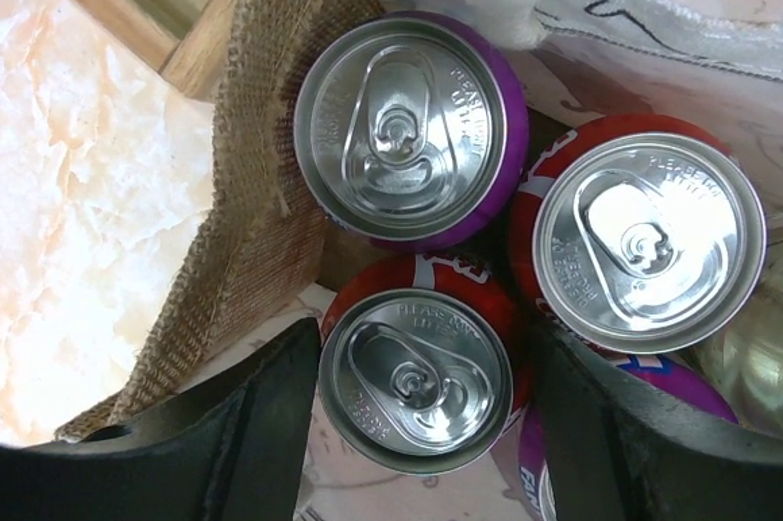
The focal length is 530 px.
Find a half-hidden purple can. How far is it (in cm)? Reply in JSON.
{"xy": [411, 131], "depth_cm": 13.1}
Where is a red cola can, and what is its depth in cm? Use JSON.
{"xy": [425, 379], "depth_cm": 13.8}
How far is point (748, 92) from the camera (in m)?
0.116
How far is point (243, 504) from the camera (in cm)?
9.0
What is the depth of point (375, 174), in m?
0.135
